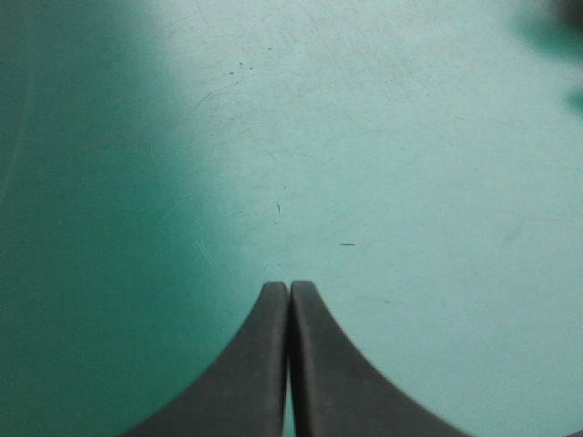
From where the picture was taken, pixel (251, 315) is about 0.097 meters away.
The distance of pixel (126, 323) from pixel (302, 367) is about 0.201 meters.
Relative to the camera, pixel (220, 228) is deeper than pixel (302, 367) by 0.205 meters.
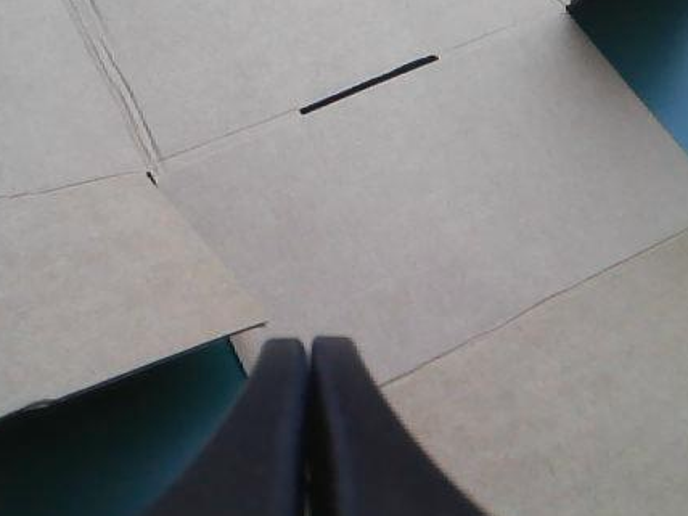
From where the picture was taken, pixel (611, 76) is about 0.312 meters away.
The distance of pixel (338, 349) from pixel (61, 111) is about 0.213 meters.
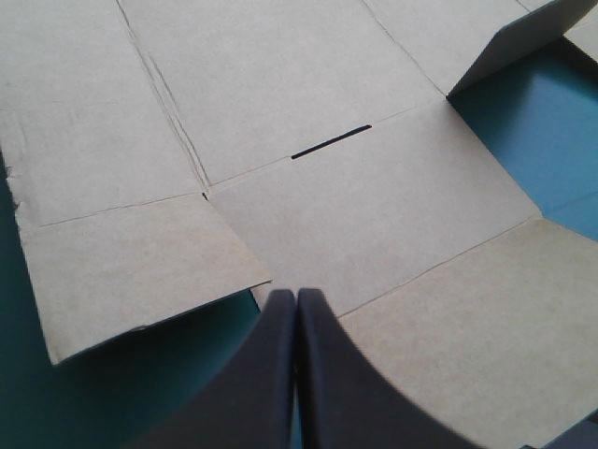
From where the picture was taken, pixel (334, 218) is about 0.279 meters away.
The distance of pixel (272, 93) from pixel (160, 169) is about 0.095 meters.
